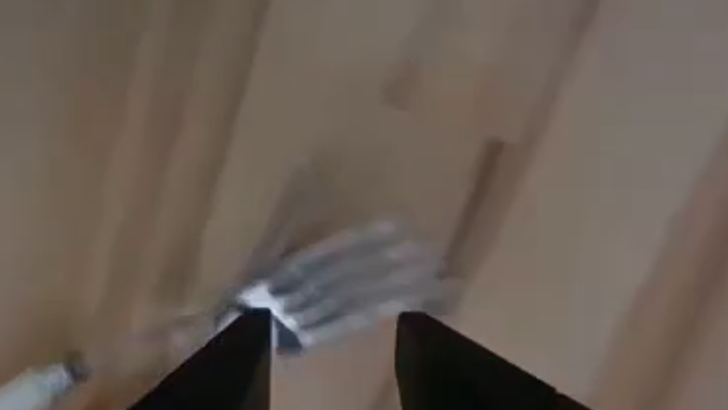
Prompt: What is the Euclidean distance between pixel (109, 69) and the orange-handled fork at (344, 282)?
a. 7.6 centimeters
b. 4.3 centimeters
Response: a

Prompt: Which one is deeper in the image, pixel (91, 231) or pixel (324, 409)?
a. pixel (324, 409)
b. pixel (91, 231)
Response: a

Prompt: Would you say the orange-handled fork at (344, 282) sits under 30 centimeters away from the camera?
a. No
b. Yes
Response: b

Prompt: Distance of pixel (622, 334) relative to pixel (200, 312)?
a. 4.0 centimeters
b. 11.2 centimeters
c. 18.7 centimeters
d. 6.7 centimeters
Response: b

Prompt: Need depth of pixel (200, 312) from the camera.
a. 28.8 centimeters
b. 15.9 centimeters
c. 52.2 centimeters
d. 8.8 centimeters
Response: b

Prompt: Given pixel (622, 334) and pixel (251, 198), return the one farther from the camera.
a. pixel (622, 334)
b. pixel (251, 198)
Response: a

